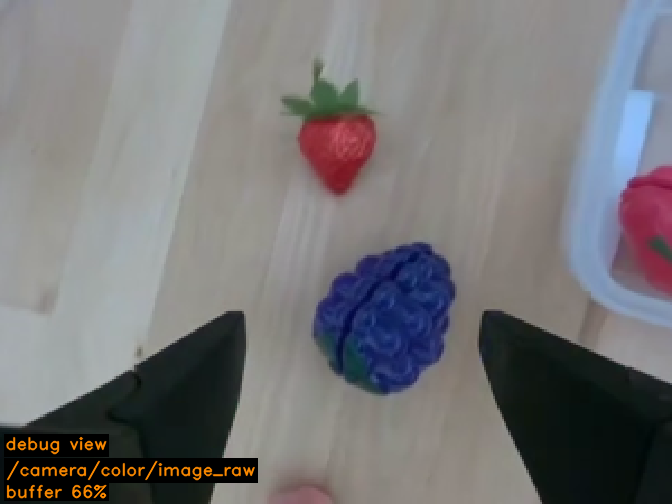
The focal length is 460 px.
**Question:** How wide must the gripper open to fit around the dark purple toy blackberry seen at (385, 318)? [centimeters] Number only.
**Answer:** 5.7

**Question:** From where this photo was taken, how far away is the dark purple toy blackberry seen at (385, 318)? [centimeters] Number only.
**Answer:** 16.0

